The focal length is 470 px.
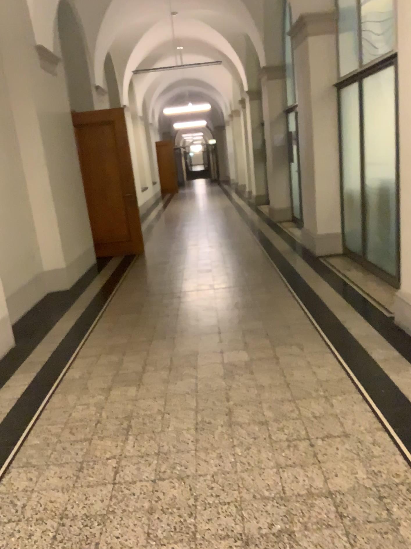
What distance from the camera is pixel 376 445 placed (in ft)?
7.75

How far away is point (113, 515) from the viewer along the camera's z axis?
2.08 meters

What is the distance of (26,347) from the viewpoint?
13.7 feet

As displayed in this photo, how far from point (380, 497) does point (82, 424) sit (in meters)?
1.71

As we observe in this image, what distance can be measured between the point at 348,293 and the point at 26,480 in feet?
11.2

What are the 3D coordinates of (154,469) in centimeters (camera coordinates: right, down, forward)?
(-26, 98, 235)

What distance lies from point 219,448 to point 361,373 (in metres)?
1.15

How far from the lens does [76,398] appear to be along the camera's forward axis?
10.4ft

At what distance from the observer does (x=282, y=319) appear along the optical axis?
4240 mm

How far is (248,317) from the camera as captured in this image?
4.37 meters

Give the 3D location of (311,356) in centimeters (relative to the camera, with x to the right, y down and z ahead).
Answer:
(78, 60, 344)

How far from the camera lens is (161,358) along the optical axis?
366cm

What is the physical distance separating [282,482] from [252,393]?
85 centimetres

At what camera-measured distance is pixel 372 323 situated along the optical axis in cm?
387

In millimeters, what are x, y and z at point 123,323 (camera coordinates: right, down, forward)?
(-783, 474, 4498)

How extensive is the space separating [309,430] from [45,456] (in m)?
1.44

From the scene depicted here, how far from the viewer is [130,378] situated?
3.37 metres

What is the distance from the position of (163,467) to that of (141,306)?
270 centimetres
